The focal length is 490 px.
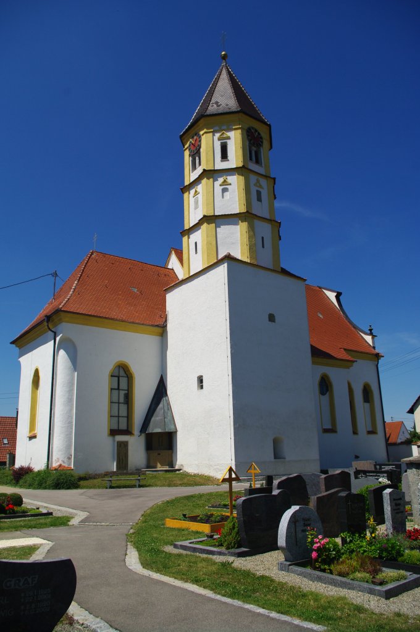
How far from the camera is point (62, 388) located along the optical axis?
24000mm

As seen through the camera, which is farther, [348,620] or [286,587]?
[286,587]

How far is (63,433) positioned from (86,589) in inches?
703

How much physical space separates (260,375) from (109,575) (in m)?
16.8

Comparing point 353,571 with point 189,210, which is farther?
point 189,210

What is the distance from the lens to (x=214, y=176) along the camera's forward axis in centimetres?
2608

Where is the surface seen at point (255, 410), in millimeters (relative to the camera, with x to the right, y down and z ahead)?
(2106, 4397, 22875)

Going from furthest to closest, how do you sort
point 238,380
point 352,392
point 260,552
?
point 352,392 > point 238,380 > point 260,552

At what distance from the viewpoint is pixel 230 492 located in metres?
10.4

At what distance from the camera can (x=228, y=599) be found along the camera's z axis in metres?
6.02

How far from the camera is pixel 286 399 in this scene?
24438 millimetres

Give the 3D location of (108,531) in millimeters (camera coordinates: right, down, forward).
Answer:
(-2224, 4726, 10797)

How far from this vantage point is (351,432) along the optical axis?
99.7ft

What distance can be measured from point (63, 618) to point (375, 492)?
8.17 m

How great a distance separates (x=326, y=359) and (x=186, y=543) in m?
22.9

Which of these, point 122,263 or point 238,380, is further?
point 122,263

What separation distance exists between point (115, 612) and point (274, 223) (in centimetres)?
2295

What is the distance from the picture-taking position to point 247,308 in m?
24.1

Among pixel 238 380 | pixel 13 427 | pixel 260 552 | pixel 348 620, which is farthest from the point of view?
pixel 13 427

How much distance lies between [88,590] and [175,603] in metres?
1.33

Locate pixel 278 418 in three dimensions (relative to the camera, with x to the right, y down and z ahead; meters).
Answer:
(3.33, 4.97, 23.83)

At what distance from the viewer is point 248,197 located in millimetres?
25859

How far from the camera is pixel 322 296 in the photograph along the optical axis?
3919 centimetres
